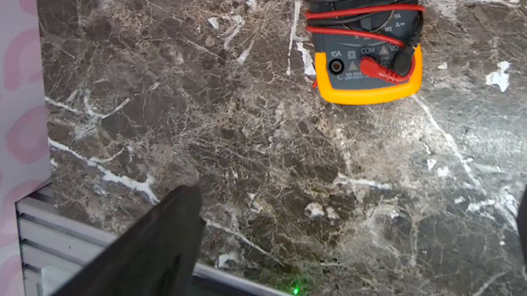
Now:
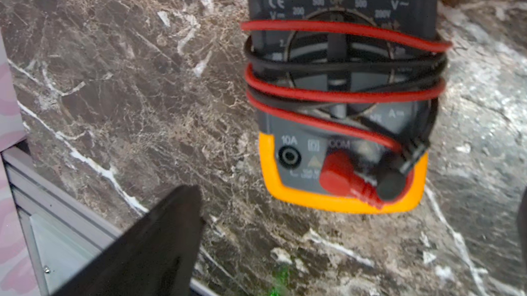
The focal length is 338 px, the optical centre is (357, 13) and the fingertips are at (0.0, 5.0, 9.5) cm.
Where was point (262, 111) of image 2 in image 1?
[318, 35]
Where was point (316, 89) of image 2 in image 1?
[353, 11]
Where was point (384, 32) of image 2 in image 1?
out of view
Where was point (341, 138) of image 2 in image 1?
[368, 46]
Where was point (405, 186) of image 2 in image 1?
[410, 67]
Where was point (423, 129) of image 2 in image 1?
[416, 31]
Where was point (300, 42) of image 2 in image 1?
out of view
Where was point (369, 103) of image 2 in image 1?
[384, 14]
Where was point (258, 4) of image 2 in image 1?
out of view
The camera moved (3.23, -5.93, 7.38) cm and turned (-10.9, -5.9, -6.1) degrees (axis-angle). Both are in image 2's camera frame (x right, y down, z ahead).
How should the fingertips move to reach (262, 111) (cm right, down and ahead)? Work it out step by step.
Match in image 1: (318, 35)
Lens distortion: small
Without the rotation = (318, 35) rotated by (10.9, 5.9, 6.1) degrees = (354, -32)
Parallax in y = -32 − 111 = -143 px
Pixels from centre = -32 − 13 = -45 px
Depth = (focal length × move down − pixels from centre × move ahead) ÷ parallax = (338 × (-5.93) − (-45) × 7.38) ÷ (-143) = (-2004.34 − (-332.1)) ÷ (-143) = -1672.24 ÷ (-143) = 11.7 cm
Right of the camera ≈ -3.3 cm
Down from the camera ≈ 3.2 cm
From the fingertips = (right, down, depth) − fingertips = (-3.3, 3.2, 11.7) − (0.0, 5.0, 9.5) = (-3.3, -1.8, 2.2) cm
Is that point where the fingertips would close? no
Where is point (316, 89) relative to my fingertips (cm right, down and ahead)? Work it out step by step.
Match in image 1: (353, 11)
Lens distortion: small
Without the rotation = (353, 11) rotated by (10.9, 5.9, 6.1) degrees = (392, -53)
Parallax in y = -53 − 89 = -142 px
Pixels from centre = -53 − 13 = -66 px
Depth = (focal length × move down − pixels from centre × move ahead) ÷ parallax = (338 × (-5.93) − (-66) × 7.38) ÷ (-142) = (-2004.34 − (-487.08)) ÷ (-142) = -1517.26 ÷ (-142) = 10.7 cm
Right of the camera ≈ -1.3 cm
Down from the camera ≈ 2.2 cm
From the fingertips = (right, down, depth) − fingertips = (-1.3, 2.2, 10.7) − (0.0, 5.0, 9.5) = (-1.3, -2.8, 1.2) cm
Is that point where the fingertips would close? no
